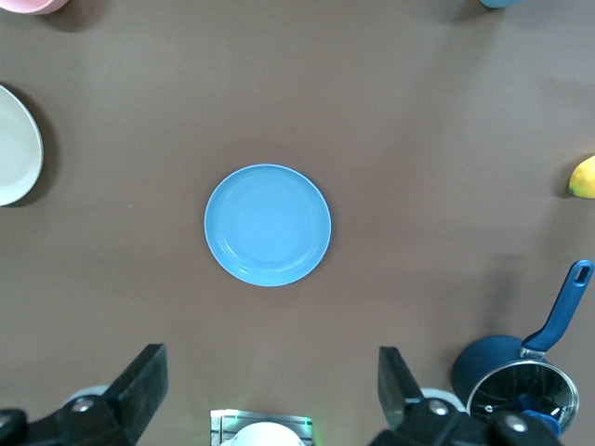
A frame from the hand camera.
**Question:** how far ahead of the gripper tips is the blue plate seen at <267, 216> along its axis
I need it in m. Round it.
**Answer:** 0.42

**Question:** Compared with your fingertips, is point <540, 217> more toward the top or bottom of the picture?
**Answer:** top

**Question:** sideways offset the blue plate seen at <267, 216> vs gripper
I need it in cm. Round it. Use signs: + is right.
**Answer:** -4

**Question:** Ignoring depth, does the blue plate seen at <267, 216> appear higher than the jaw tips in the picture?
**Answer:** yes

